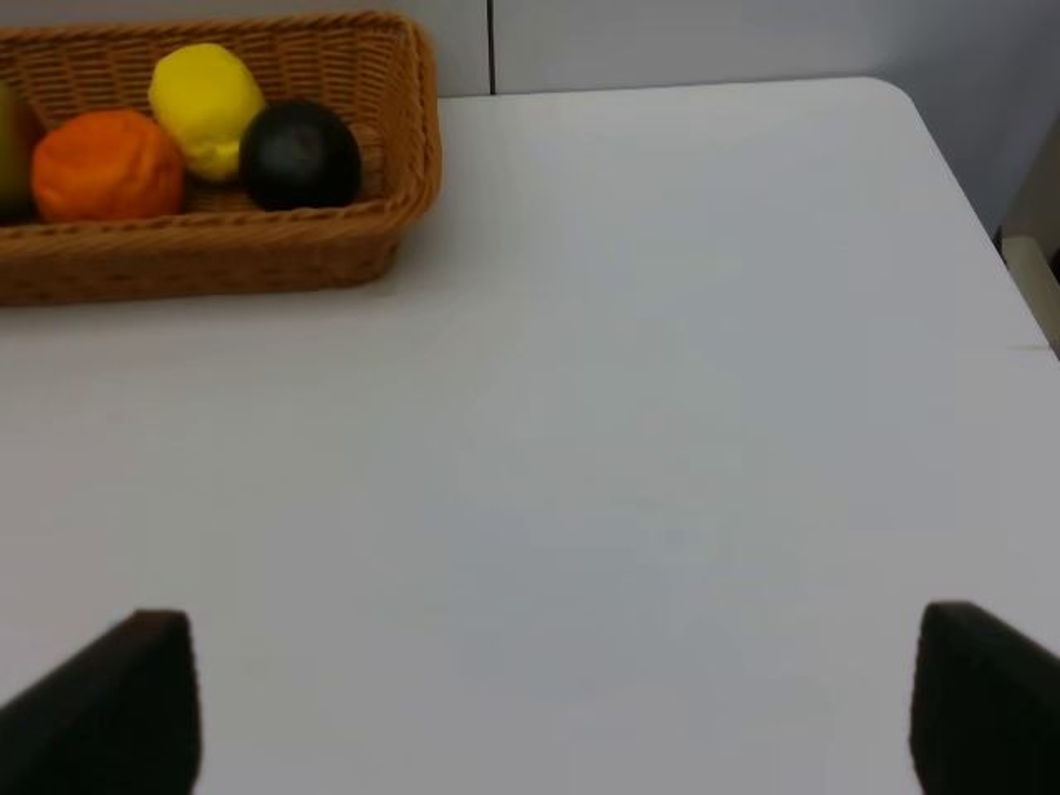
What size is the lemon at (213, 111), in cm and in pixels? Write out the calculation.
True size: about 6.4 cm
Edges: (175, 52), (238, 150)
Apparent size = sqrt((238 - 175)^2 + (150 - 52)^2) = 117 px
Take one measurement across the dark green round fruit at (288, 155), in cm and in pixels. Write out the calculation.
True size: about 6.0 cm
Edges: (240, 155), (358, 155)
Apparent size = 358 - 240 = 118 px
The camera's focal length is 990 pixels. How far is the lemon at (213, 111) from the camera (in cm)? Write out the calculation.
Distance from the camera = focal length * true size / apparent size = 990 * 6.4 / 117 = 54.2 cm
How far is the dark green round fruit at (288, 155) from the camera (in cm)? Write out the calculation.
Distance from the camera = focal length * true size / apparent size = 990 * 6.0 / 118 = 50.3 cm
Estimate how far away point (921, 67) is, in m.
0.67
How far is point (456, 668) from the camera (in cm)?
38.7
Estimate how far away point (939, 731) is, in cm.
11.2
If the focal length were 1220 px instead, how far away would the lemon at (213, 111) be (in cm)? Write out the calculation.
Distance from the camera = focal length * true size / apparent size = 1220 * 6.4 / 117 = 66.7 cm
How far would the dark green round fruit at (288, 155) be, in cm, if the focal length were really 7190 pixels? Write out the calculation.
Distance from the camera = focal length * true size / apparent size = 7190 * 6.0 / 118 = 365.6 cm
